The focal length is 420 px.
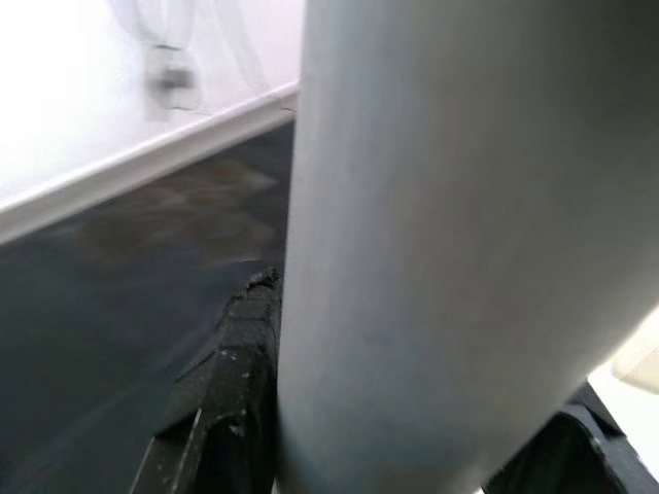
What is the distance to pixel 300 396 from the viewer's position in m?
0.060

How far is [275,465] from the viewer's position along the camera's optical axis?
0.069 metres

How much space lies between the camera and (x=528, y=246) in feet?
0.153

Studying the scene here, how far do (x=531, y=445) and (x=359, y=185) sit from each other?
0.164 ft

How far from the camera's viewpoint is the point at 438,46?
42 mm

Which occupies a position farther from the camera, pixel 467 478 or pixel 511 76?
pixel 467 478

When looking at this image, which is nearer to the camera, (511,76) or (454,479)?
(511,76)

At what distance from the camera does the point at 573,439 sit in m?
0.062

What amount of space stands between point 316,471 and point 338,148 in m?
0.048

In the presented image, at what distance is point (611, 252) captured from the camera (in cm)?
4.7

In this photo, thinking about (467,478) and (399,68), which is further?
(467,478)

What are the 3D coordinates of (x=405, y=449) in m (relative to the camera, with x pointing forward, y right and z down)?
(0.058, 0.010, 0.029)

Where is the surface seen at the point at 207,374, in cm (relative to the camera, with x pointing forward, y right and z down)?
(6.3, -1.9, 2.0)

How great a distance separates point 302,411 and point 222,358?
0.015 metres

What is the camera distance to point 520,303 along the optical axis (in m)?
0.050

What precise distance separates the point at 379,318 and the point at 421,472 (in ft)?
0.084

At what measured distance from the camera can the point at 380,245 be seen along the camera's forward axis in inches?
2.00

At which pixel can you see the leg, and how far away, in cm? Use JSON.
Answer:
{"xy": [432, 206], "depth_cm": 4.7}
